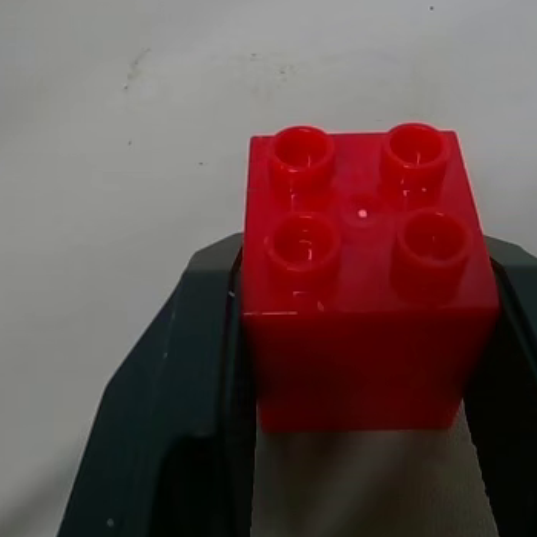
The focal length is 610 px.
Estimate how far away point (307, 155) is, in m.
0.084
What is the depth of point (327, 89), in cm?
15.7
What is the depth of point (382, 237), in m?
0.076
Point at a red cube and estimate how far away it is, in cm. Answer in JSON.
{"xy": [368, 287], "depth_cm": 7.1}
